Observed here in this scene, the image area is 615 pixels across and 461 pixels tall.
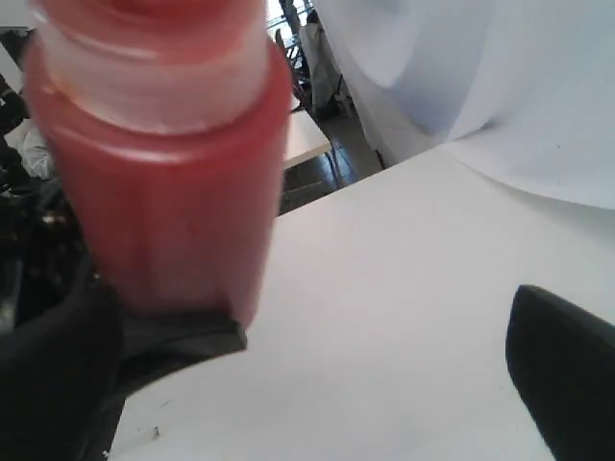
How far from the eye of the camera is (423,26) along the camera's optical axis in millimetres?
815

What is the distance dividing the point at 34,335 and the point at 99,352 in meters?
0.022

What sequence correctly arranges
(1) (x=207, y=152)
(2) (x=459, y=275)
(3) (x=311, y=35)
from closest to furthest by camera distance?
(1) (x=207, y=152)
(2) (x=459, y=275)
(3) (x=311, y=35)

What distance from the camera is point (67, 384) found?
0.098 meters

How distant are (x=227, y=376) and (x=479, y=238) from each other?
0.364m

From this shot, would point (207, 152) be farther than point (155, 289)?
No

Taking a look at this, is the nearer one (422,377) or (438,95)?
(422,377)

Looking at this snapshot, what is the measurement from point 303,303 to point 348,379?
17.0cm

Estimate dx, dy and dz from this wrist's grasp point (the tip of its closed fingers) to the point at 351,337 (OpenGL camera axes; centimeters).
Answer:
(5.0, -11.4, -43.1)

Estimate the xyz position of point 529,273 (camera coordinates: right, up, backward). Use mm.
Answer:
(248, -70, -530)

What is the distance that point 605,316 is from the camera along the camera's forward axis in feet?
1.452

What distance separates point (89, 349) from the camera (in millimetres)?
106

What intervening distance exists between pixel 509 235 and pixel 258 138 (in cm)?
56.5

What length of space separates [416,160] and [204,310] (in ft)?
2.675

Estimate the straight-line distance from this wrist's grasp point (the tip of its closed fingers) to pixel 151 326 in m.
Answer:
0.061

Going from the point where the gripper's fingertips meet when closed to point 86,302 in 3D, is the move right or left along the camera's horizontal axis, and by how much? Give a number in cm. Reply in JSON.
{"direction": "left", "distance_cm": 5.0}

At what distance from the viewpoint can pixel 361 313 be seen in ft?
1.908

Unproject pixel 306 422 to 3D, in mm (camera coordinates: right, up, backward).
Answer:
(0, -208, -469)

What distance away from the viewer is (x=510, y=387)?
41.8 cm

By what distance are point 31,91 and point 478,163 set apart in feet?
2.572

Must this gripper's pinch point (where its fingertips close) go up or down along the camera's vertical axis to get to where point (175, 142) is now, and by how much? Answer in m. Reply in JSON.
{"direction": "up", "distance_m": 0.048}

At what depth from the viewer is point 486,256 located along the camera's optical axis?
22.97 inches

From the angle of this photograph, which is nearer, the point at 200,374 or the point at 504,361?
the point at 504,361

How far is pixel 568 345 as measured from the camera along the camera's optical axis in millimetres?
96

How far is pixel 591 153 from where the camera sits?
515 millimetres

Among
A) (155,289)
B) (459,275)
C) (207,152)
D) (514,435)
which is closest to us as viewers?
(207,152)

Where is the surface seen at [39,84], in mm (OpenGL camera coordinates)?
(-54, 25, -96)
